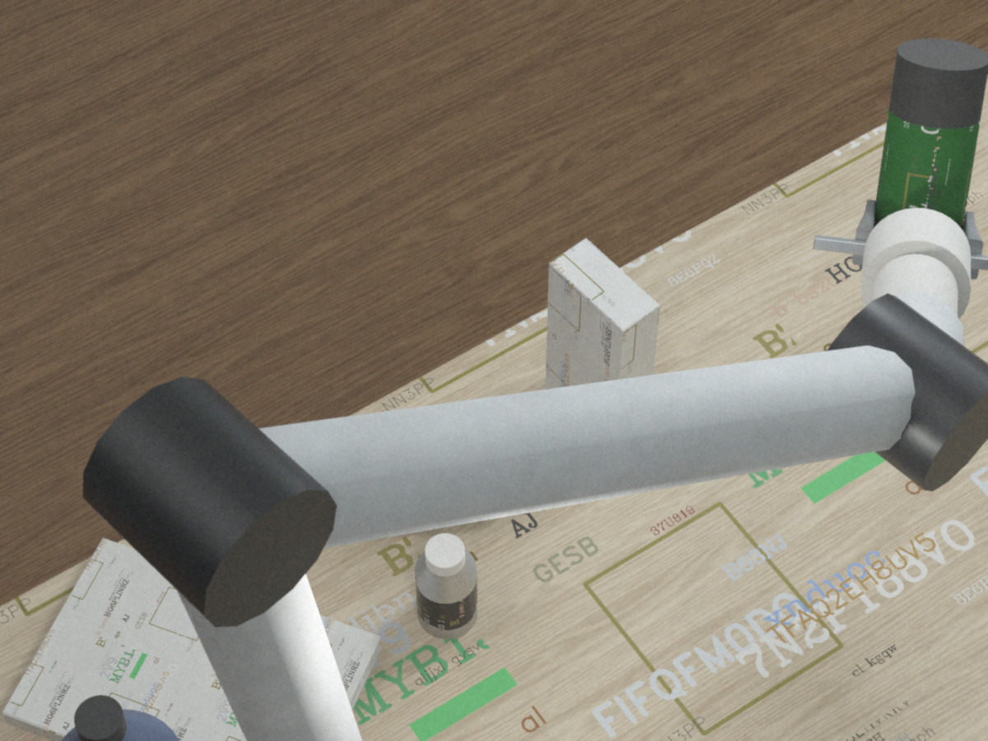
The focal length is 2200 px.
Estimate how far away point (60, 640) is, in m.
1.700
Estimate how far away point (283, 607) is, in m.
1.058
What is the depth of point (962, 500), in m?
1.792
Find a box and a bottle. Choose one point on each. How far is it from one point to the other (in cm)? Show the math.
Box: pixel (597, 321), depth: about 169.4 cm
Bottle: pixel (446, 588), depth: about 166.1 cm
Gap in the image plane: about 23.3 cm
Depth gap = 169.4 - 166.1 = 3.3 cm
Straight-line distance = sqrt(gap in the image plane^2 + depth gap^2) = sqrt(23.3^2 + 3.3^2) = 23.5 cm
